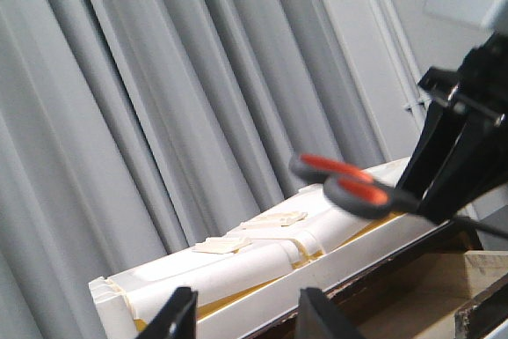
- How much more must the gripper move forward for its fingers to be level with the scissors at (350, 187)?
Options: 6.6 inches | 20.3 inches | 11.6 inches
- 6.6 inches
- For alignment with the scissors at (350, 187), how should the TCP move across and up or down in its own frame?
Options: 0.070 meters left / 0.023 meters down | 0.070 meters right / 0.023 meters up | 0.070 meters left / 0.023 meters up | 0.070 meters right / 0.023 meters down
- 0.070 meters right / 0.023 meters down
